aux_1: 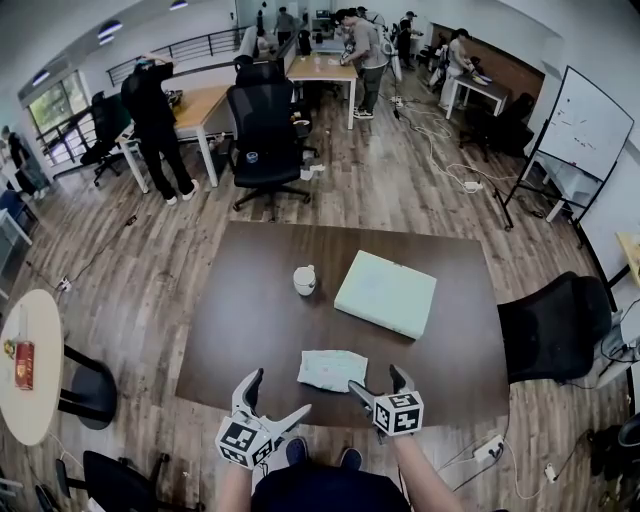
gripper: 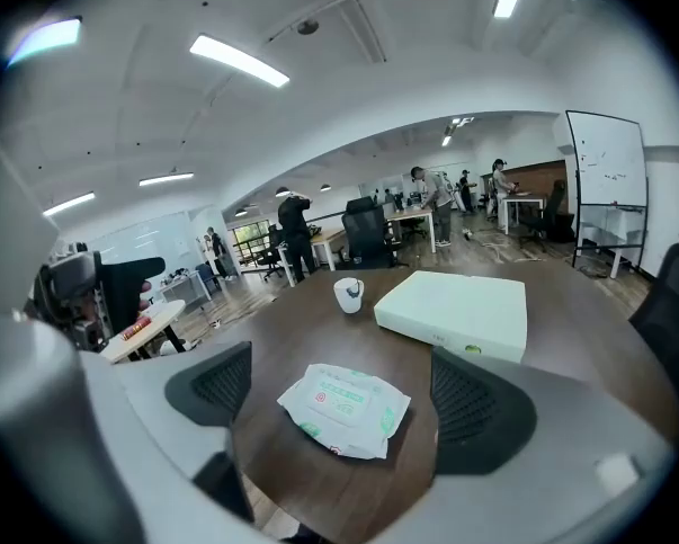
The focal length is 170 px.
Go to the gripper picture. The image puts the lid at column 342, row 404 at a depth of 0.23 m.
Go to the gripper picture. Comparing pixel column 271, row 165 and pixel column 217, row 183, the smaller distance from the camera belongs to pixel column 271, row 165.
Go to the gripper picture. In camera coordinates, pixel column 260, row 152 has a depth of 3.22 m.
